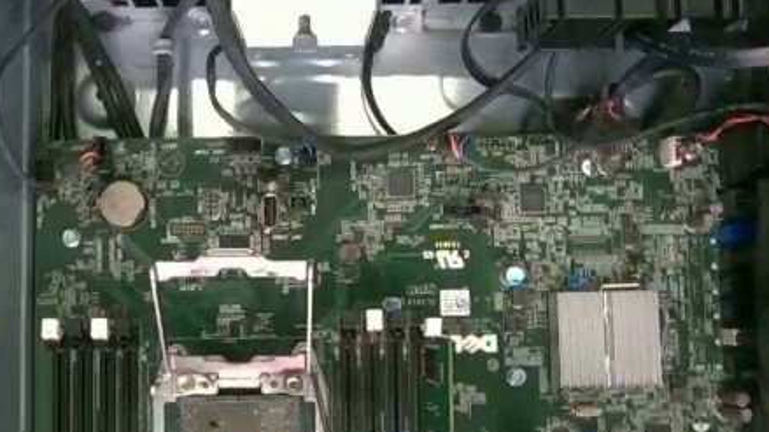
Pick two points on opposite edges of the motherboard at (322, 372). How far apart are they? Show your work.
Actual size ≈ 30.5 cm
Edge pixels: (35, 357), (745, 395)
Size in pixels = sqrt((745 - 35)^2 + (395 - 357)^2) = 711 px
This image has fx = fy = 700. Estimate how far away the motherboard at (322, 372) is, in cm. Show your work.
Depth = focal length * actual size / size in pixels = 700 * 30.5 / 711 = 30.0 cm
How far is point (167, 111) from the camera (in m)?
0.327
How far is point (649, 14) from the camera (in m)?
0.235
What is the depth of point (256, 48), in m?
0.230
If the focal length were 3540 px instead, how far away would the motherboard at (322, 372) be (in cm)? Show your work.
Depth = focal length * actual size / size in pixels = 3540 * 30.5 / 711 = 151.9 cm
